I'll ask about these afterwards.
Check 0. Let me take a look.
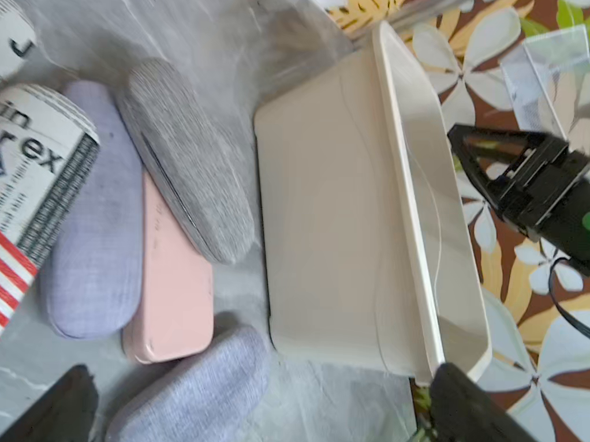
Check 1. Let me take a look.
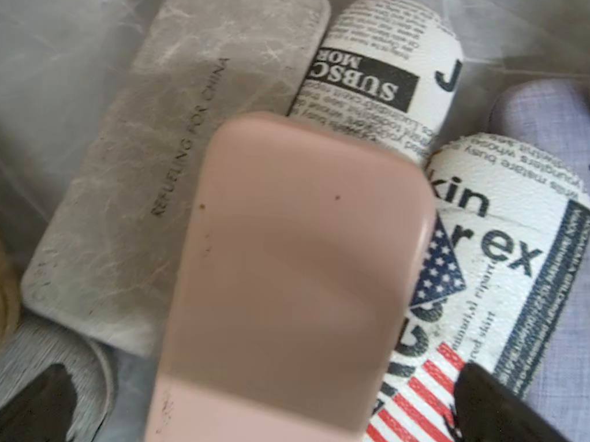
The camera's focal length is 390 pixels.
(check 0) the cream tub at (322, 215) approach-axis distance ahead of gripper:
10.1 inches.
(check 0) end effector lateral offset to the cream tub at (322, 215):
2.3 inches right.
